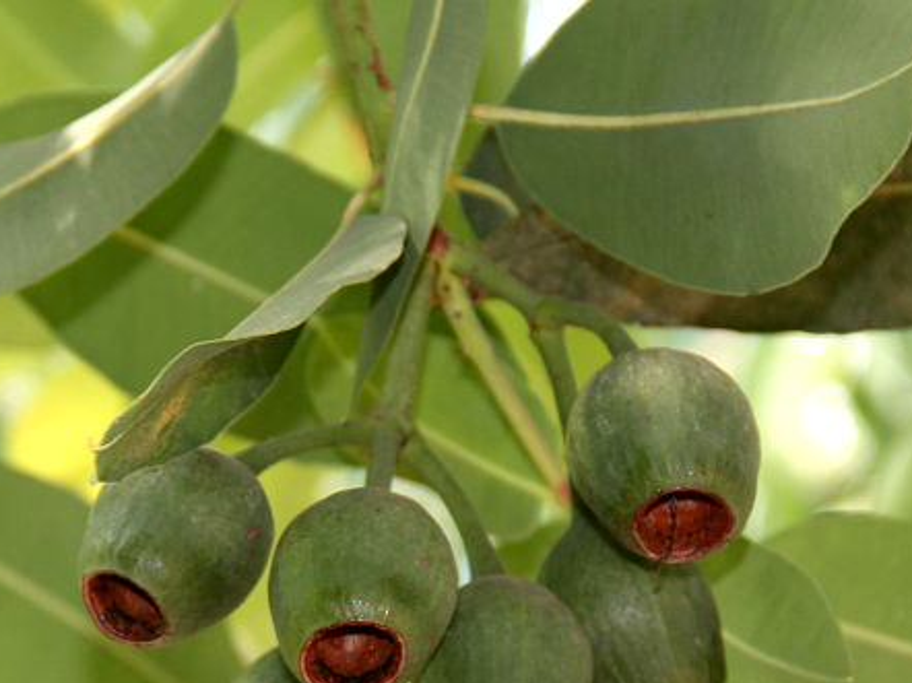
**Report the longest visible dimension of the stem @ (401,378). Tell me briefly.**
Best guess, 0.030 metres.

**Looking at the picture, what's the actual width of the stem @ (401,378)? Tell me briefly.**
0.004 metres or so.

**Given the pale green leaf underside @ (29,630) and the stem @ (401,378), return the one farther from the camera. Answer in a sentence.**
I'd go with the pale green leaf underside.

